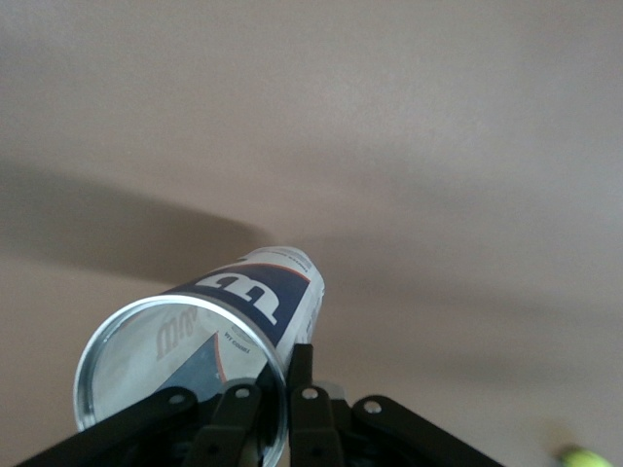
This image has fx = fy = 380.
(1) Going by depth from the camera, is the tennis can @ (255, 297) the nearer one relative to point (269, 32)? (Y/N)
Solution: Y
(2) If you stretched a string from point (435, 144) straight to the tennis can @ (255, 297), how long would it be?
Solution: 29.6cm
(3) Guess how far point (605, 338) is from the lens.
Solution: 56.4cm
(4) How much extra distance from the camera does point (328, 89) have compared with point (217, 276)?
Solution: 17.2cm
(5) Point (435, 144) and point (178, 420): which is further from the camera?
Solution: point (435, 144)
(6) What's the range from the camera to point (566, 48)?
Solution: 37.8cm
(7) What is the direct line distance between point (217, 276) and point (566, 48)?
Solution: 42.2cm
